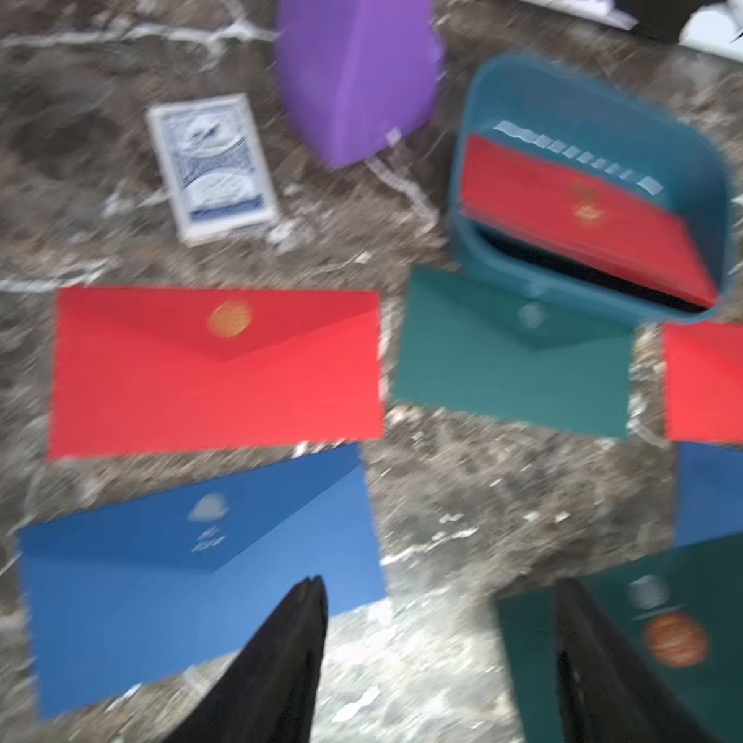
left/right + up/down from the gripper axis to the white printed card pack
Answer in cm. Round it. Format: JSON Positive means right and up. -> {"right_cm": -16, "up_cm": 7}
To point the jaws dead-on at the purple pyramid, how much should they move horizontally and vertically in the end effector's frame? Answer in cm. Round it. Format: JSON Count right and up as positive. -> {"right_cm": -5, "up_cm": 12}
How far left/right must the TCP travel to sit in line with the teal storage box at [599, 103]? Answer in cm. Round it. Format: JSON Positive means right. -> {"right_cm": 14}
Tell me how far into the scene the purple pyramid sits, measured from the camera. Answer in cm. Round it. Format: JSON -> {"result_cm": 27}
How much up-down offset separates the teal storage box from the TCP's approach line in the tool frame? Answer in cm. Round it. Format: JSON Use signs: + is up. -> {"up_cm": 11}
